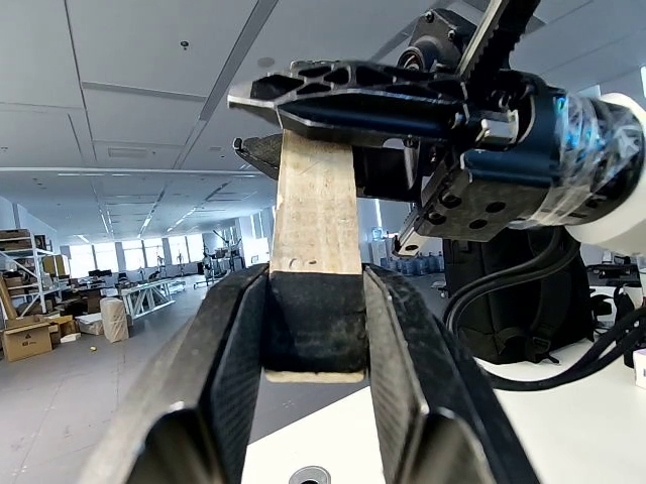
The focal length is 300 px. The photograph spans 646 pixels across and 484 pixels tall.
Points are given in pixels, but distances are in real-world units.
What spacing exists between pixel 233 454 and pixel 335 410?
577mm

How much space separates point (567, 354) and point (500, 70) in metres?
0.799

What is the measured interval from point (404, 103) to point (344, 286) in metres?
0.075

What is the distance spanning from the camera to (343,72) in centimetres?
12.1

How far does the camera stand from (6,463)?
1614 millimetres

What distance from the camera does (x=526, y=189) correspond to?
0.396 ft

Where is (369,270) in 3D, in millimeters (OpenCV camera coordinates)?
(14, 4, 93)

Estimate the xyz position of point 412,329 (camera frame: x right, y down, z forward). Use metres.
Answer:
(0.018, 0.014, 0.061)

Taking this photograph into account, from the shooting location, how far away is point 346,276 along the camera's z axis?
0.094 m

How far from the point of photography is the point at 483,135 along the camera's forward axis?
0.114 m

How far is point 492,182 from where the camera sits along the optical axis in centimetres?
11.7

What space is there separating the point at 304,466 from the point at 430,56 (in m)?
0.504

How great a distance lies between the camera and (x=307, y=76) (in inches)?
4.91

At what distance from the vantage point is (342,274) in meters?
0.094

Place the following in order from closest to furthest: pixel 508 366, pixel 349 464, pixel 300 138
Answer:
pixel 300 138
pixel 349 464
pixel 508 366

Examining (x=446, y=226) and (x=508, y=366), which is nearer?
(x=446, y=226)

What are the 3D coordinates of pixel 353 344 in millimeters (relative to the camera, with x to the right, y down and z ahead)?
(9, 24, 86)

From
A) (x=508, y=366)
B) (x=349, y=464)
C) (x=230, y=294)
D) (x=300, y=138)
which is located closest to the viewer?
(x=230, y=294)

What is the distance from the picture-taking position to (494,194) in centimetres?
12.3

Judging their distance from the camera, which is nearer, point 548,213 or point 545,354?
point 548,213

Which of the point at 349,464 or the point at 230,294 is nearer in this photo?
the point at 230,294

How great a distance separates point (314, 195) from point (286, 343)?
5.6 cm

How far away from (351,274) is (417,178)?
0.084 m
